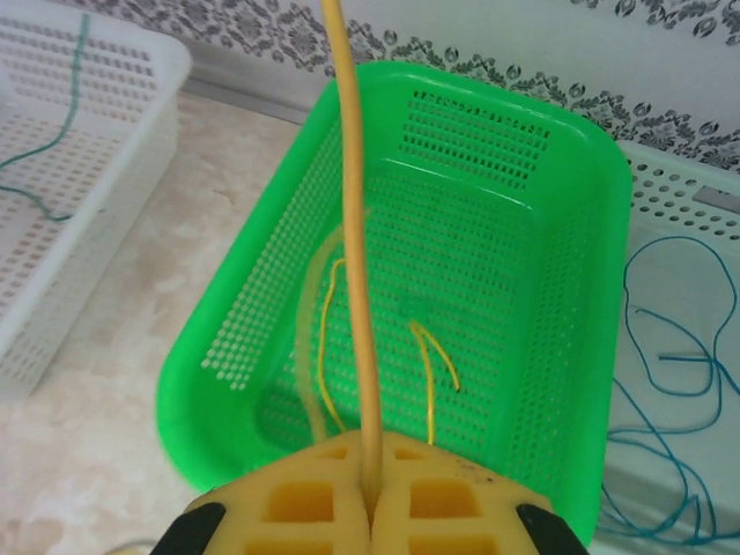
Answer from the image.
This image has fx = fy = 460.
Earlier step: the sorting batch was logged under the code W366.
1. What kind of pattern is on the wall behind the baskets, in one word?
Floral
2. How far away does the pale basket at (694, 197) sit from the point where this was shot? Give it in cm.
41.7 cm
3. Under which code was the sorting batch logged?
W366
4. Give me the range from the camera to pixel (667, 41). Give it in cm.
35.2 cm
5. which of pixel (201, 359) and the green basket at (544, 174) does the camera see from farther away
The green basket at (544, 174)
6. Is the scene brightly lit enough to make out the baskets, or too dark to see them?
Bright enough to see them
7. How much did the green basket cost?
Can't tell from the photo
